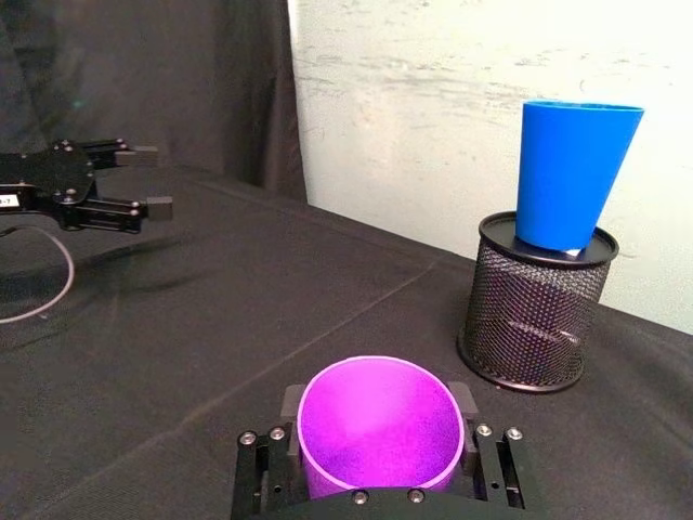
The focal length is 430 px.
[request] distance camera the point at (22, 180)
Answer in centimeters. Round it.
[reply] 30
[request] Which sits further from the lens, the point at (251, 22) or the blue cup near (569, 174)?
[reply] point at (251, 22)
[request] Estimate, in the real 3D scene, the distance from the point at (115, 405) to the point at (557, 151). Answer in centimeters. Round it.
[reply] 30
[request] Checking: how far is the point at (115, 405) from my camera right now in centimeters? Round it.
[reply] 26
